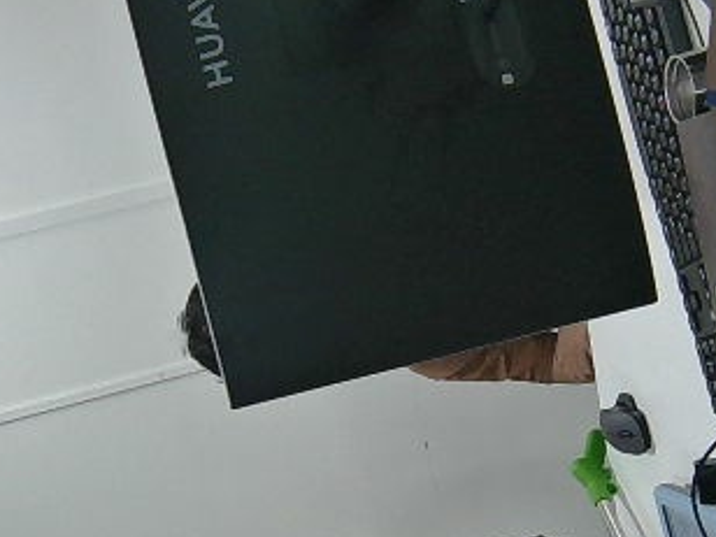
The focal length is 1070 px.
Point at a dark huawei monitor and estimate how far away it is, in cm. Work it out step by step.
Position in the image: (396, 149)
Edges: (165, 143), (593, 36)
Apparent size = sqrt((593 - 165)^2 + (143 - 36)^2) = 441 px
Real size ≈ 31.4 cm
Distance = focal length * real size / apparent size = 1070 * 31.4 / 441 = 76.2 cm
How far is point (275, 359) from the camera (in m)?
0.741
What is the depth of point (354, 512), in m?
2.869
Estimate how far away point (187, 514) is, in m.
2.797
